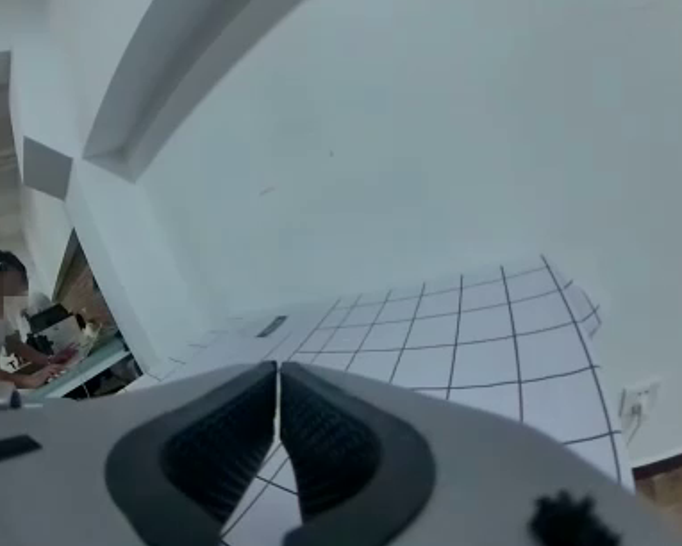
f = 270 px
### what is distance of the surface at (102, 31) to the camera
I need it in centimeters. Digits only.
32.7

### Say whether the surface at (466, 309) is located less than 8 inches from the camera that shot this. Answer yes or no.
No

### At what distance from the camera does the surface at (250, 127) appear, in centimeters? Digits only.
49.2

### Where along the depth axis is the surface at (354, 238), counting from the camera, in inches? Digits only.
20.7

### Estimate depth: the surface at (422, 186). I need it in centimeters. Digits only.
43.3

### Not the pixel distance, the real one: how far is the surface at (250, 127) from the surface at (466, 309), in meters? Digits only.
0.521

